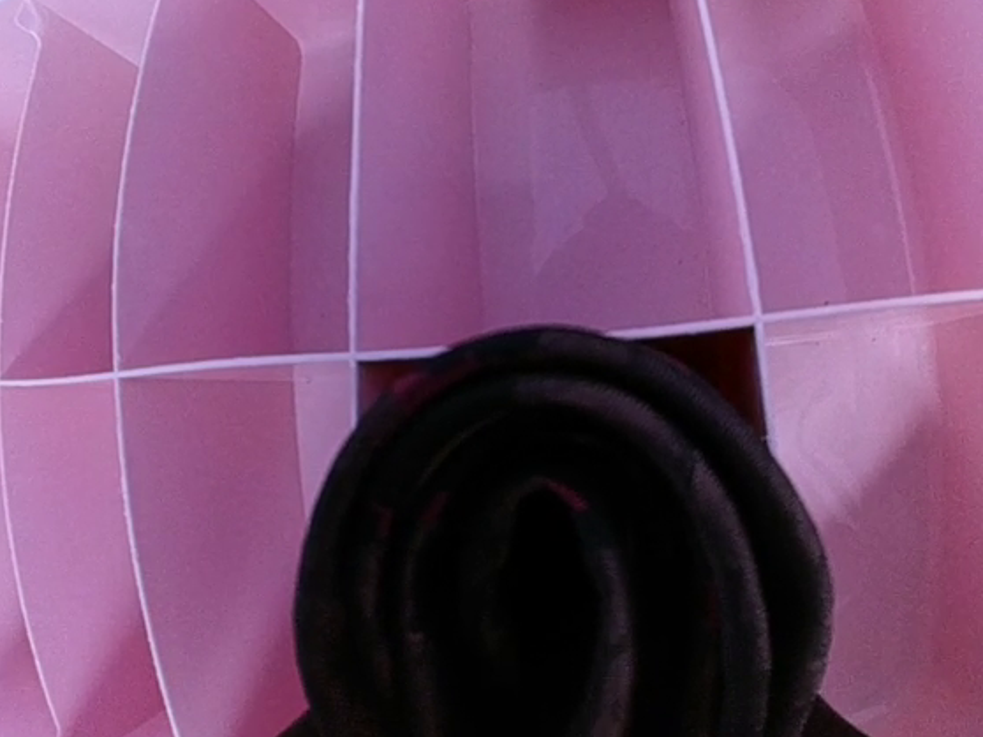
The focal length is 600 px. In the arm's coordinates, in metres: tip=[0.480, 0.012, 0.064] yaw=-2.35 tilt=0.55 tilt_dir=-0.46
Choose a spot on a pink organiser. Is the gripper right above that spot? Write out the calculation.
Pink organiser: pixel (786, 141)
Where the gripper would land: (601, 561)
Gap right in the image ≈ 0.052 m
Gap up in the image ≈ 0.104 m
Image right, in the arm's axes = (cos(yaw), sin(yaw)) = (cos(-2.35), sin(-2.35)) = (-0.703, -0.711)
Image up, in the arm's axes = (-sin(yaw), cos(yaw)) = (0.711, -0.703)
Move = gap right · image right + gap up · image up = 0.052 · (-0.703, -0.711) + 0.104 · (0.711, -0.703) = (0.037, -0.110) m
Goal = tip + move = (0.480, 0.012) + (0.037, -0.110) = (0.517, -0.098) m
Distance to move = √(0.037² + (-0.110)²) = 0.116 m
Lined up (within 0.02 m)? 0.116 ≥ 0.02, so no
